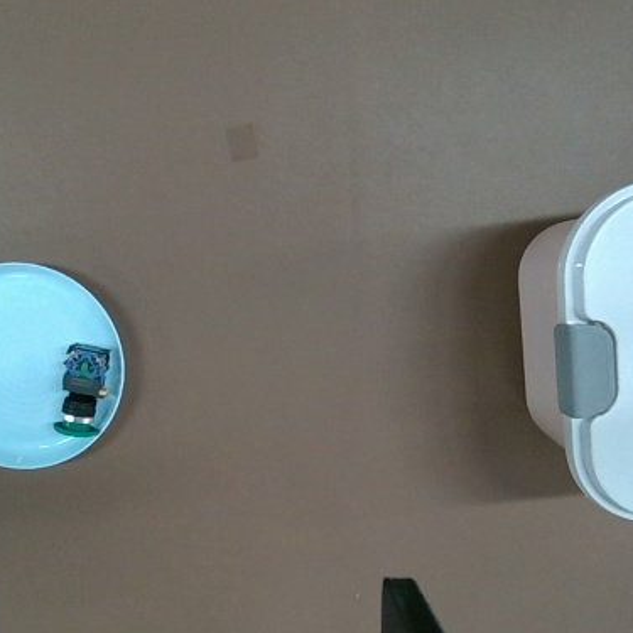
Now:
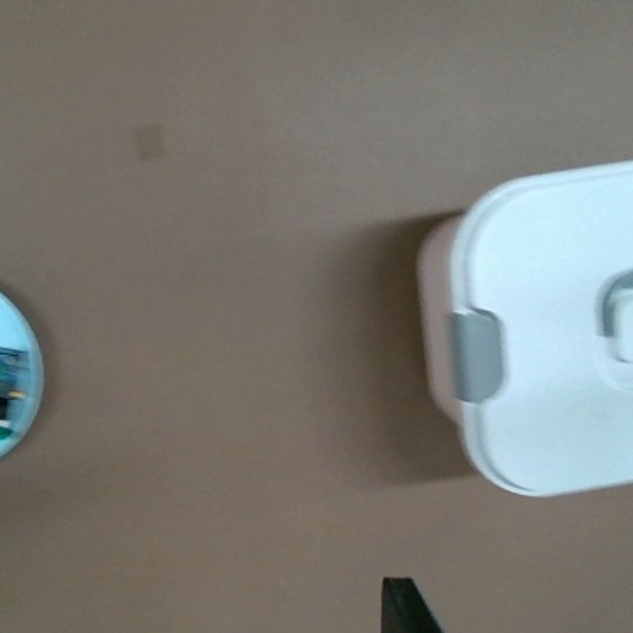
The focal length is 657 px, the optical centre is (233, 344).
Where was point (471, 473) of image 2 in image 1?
[573, 493]
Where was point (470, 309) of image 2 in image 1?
[580, 320]
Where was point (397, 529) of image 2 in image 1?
[486, 549]
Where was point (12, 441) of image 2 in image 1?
[95, 438]
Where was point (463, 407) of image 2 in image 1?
[568, 423]
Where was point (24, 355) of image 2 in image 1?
[109, 353]
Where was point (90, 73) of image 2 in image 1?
[185, 74]
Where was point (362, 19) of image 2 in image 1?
[465, 15]
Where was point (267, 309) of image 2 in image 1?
[356, 315]
